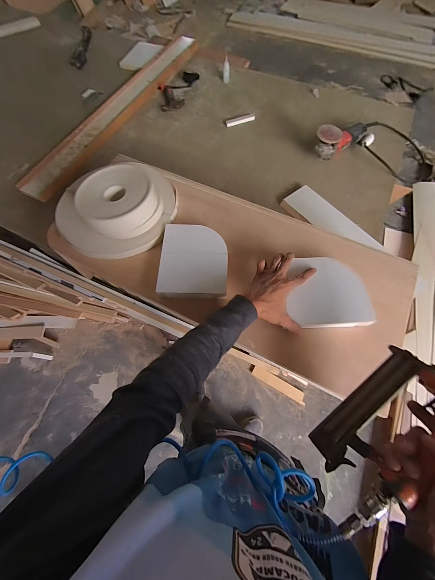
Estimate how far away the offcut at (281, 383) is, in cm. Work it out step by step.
Edge pixels: (251, 368), (303, 399)
Physical span ≈ 34.2 cm
Span in the image = √((303 - 251)² + (399 - 368)²) = 61 px
Focal length ≈ 240 px
Depth = focal length × physical span / span in the image = 240 × 34.2 / 61 = 134.6 cm
